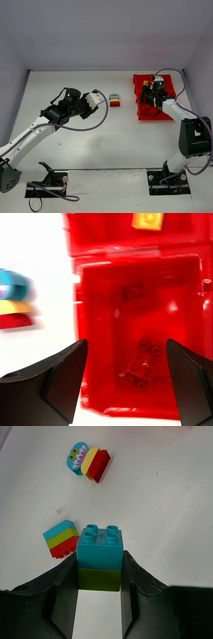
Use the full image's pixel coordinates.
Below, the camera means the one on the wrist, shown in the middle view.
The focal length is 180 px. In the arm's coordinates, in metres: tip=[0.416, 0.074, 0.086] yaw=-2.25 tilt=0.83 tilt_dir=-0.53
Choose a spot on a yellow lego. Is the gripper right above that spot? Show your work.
Yellow lego: at (148, 219)
Spot straight below the gripper: (136, 332)
Error right in the image ≈ 0.016 m
Error up in the image ≈ 0.135 m
Image right, in the arm's axes = (cos(yaw), sin(yaw)) = (cos(-2.25), sin(-2.25)) = (-0.628, -0.778)
Image up, in the arm's axes = (-sin(yaw), cos(yaw)) = (0.778, -0.628)
Move = error right · image right + error up · image up = 0.016 · (-0.628, -0.778) + 0.135 · (0.778, -0.628) = (0.095, -0.097) m
Goal = tip + move = (0.416, 0.074) + (0.095, -0.097) = (0.511, -0.023) m
Length of the move = √(0.095² + (-0.097)²) = 0.136 m
Lined up (within 0.02 m)? 0.136 ≥ 0.02, so no
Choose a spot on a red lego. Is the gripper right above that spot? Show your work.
Red lego: at (141, 363)
Spot straight below the gripper: (136, 332)
Error right in the image ≈ 0.008 m
Error up in the image ≈ -0.036 m
Image right, in the arm's axes = (cos(yaw), sin(yaw)) = (cos(-2.25), sin(-2.25)) = (-0.628, -0.778)
Image up, in the arm's axes = (-sin(yaw), cos(yaw)) = (0.778, -0.628)
Move = error right · image right + error up · image up = 0.008 · (-0.628, -0.778) + (-0.036) · (0.778, -0.628) = (-0.033, 0.016) m
Goal = tip + move = (0.416, 0.074) + (-0.033, 0.016) = (0.383, 0.090) m
Length of the move = √((-0.033)² + 0.016²) = 0.037 m
Lined up (within 0.02 m)? 0.037 ≥ 0.02, so no
